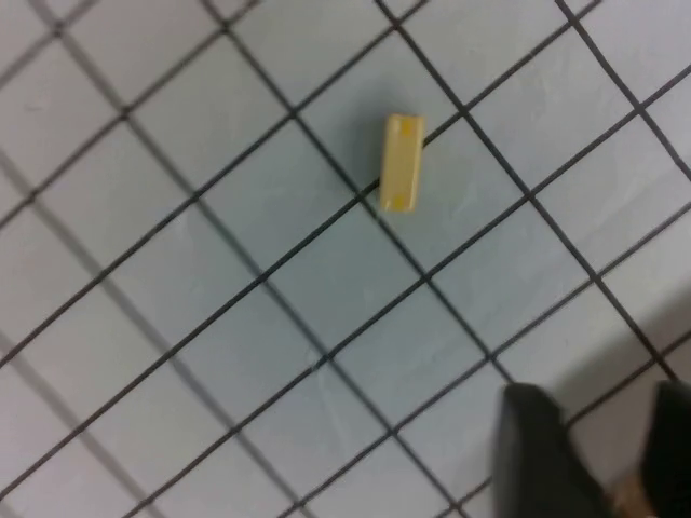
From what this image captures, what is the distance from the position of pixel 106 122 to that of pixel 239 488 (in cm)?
16.3

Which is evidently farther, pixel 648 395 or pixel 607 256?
pixel 607 256

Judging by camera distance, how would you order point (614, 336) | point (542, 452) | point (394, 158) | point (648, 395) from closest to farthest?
point (542, 452) < point (648, 395) < point (394, 158) < point (614, 336)

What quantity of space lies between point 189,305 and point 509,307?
0.432 feet

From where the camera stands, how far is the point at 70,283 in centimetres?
27.6

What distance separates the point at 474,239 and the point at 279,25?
0.12 meters

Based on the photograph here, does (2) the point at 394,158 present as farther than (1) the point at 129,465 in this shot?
No

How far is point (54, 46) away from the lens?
0.27 metres

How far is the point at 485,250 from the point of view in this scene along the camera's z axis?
262 mm

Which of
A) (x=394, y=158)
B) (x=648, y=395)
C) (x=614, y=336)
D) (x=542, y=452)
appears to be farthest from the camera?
(x=614, y=336)

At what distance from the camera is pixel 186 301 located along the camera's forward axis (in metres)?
0.27

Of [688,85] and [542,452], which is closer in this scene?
[542,452]

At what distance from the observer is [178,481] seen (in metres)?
0.28

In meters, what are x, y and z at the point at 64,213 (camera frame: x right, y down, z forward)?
(-0.115, -0.023, 0.273)

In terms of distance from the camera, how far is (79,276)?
27.5cm

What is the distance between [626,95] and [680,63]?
2.2 centimetres

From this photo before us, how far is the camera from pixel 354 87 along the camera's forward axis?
259 millimetres

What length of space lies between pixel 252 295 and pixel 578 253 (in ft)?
0.44

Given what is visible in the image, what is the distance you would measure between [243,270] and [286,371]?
0.05 meters

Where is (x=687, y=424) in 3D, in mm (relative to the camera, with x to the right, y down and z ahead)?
(51, 23, 96)

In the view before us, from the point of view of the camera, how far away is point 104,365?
27.9cm

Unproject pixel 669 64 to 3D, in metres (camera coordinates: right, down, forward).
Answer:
(0.124, -0.077, 0.248)

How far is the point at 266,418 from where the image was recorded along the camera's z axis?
0.908ft
